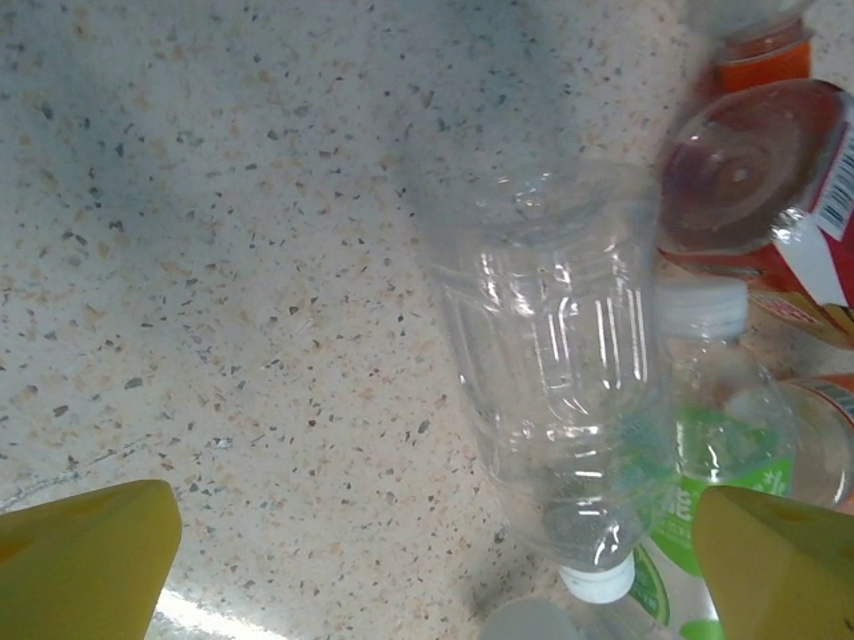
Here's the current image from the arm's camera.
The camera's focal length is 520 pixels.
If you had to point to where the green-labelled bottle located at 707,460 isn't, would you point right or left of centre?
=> Left
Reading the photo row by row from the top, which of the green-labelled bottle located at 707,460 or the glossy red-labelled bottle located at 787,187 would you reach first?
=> The glossy red-labelled bottle
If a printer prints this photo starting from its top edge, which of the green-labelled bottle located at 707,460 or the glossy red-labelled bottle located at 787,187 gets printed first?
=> The glossy red-labelled bottle
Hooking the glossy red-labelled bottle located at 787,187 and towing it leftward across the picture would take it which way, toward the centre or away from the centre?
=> Toward the centre
